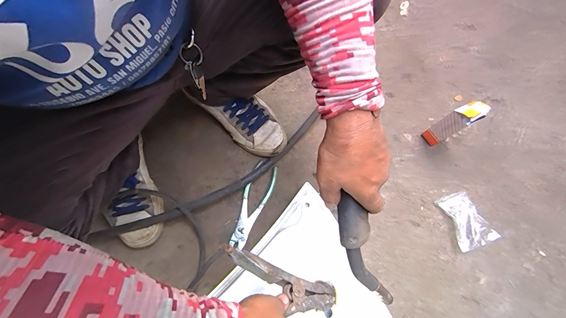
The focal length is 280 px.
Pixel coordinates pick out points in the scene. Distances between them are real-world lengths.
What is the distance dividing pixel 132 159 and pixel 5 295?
0.341 m

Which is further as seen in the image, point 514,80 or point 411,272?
point 514,80

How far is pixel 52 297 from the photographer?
169 millimetres

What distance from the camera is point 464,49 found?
0.734 m

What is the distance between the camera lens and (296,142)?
635 millimetres

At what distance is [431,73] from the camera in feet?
2.331

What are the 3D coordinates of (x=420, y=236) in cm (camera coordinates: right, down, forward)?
(28.9, 16.4, 58.1)

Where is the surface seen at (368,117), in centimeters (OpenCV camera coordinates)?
(7.9, -3.8, 25.5)

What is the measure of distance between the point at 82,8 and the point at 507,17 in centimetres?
102.8

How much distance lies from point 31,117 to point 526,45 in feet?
3.456

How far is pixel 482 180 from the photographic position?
2.044 ft

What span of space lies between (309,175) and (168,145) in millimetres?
322

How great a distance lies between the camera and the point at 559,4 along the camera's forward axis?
80.4 cm

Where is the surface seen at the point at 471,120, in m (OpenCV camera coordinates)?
(0.359, -0.073, 0.527)

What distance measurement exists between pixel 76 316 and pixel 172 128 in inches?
19.83

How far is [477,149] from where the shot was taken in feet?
2.117

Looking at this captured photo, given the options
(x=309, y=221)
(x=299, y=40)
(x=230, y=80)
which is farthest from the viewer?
(x=309, y=221)

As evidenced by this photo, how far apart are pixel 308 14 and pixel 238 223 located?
0.431m

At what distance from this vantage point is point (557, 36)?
0.766 m

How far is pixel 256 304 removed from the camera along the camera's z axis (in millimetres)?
292

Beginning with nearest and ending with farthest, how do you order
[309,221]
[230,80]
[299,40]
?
1. [299,40]
2. [230,80]
3. [309,221]

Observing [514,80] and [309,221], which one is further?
[514,80]
